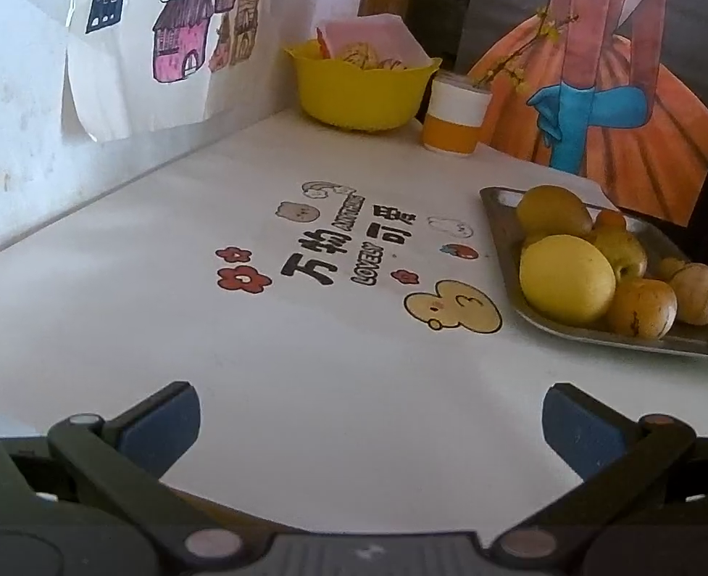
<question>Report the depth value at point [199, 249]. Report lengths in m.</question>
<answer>0.315</answer>
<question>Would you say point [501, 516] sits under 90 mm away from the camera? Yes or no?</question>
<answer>no</answer>
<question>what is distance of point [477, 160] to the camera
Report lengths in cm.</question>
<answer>70.1</answer>
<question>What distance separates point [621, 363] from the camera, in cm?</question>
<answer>29.2</answer>
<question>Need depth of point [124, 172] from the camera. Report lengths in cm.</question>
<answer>38.0</answer>
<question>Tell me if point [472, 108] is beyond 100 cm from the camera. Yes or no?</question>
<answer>no</answer>
